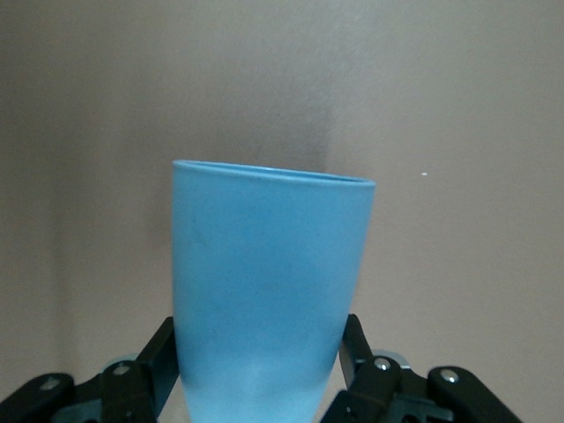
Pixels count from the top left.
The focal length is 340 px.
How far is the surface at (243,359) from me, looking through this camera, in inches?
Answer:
Estimated at 4.6 in.
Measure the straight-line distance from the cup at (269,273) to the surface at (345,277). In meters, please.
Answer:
It's about 0.039 m.
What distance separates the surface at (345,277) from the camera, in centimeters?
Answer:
Its depth is about 13.5 cm.
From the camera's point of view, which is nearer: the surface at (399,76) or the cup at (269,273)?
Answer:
Should be the cup at (269,273).
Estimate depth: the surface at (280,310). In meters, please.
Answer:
Roughly 0.114 m from the viewpoint.
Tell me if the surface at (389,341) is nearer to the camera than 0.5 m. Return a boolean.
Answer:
True
